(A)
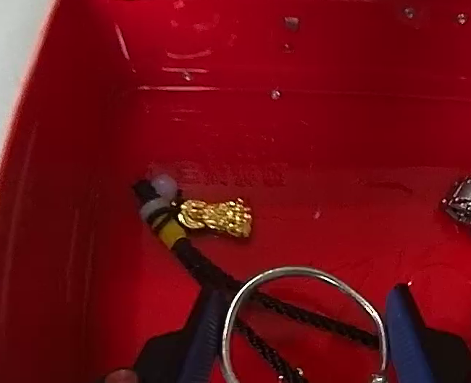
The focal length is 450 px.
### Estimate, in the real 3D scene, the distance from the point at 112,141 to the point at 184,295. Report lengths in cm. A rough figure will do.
6 cm

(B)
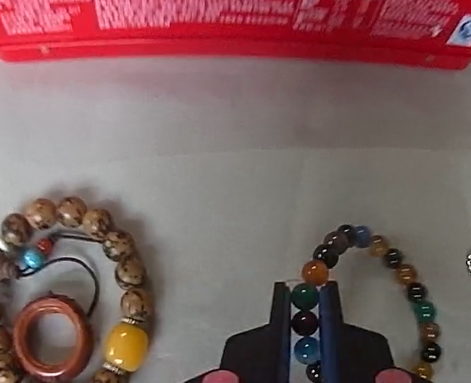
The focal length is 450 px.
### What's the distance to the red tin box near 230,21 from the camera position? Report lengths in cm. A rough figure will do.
17 cm

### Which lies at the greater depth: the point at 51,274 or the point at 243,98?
the point at 243,98

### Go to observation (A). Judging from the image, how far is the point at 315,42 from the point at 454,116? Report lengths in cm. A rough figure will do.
7 cm

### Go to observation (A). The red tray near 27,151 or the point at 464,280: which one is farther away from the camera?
the point at 464,280

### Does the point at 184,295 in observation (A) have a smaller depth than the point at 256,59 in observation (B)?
yes

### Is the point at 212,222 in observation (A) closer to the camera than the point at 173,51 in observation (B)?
yes

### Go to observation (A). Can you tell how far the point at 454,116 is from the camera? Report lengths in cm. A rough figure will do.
17 cm

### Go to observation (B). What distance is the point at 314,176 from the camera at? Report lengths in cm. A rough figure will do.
17 cm

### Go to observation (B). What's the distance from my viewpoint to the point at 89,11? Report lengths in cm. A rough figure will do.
16 cm

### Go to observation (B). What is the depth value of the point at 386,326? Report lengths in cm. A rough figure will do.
15 cm

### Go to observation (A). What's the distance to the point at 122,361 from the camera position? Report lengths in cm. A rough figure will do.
14 cm

